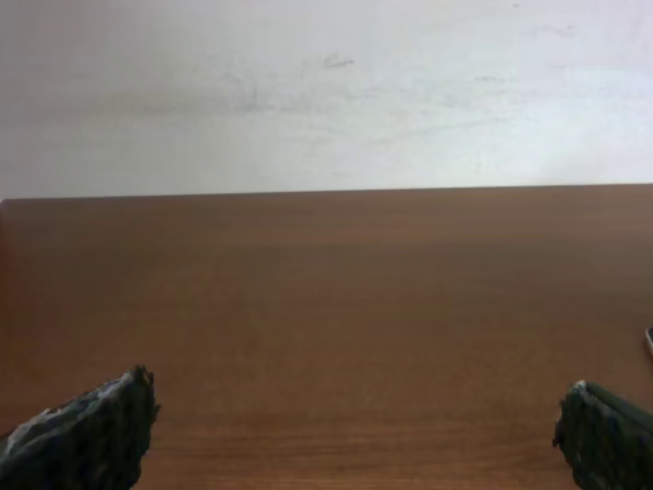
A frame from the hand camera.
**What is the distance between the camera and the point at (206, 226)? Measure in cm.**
The camera is 56.2 cm from the point at (206, 226).

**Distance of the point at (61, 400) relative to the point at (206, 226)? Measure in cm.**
My estimate is 26.9 cm.

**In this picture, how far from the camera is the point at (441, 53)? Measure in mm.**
Estimated at 530 mm.

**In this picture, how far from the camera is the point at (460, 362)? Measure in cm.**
Roughly 32.1 cm.

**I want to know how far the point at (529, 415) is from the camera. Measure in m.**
Approximately 0.275 m.

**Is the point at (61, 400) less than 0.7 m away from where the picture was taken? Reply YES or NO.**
YES

